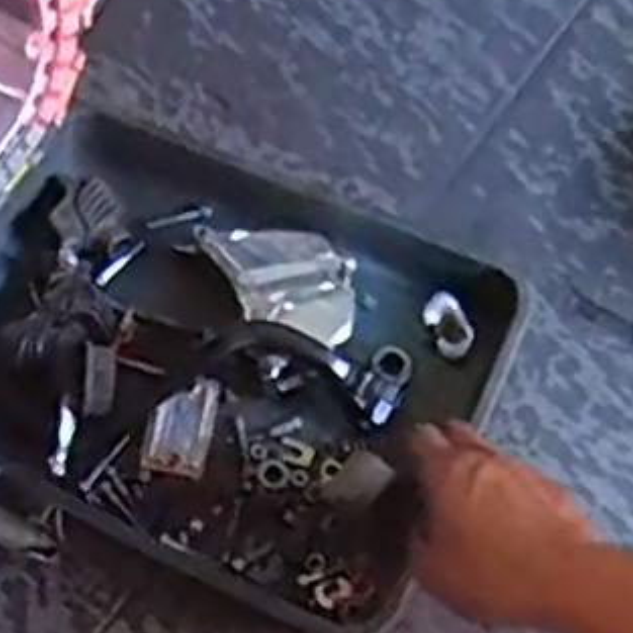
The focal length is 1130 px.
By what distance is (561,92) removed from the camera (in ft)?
2.812

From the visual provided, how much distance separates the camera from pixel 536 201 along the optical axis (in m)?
0.812

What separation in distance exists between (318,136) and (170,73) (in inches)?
4.95

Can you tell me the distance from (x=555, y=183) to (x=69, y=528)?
0.412 meters

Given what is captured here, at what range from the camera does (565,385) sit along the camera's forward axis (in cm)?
74.0

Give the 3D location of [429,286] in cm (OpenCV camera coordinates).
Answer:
(7.4, -2.0, 75.6)

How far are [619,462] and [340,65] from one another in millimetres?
362

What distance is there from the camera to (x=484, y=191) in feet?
2.701

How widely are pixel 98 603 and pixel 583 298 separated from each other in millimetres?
377

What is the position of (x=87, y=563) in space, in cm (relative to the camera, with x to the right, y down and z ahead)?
(-13.9, 15.1, 67.6)

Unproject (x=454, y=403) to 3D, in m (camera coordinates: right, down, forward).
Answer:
(0.083, 0.053, 0.698)

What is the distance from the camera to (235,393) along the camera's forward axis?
0.719 m

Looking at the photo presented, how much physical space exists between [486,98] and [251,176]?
199mm

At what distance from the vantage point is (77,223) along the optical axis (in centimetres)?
75.7

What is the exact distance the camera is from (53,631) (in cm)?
65.7

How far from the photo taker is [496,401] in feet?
2.420

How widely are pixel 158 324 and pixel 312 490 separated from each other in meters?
0.152

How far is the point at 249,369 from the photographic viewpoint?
72.2 cm
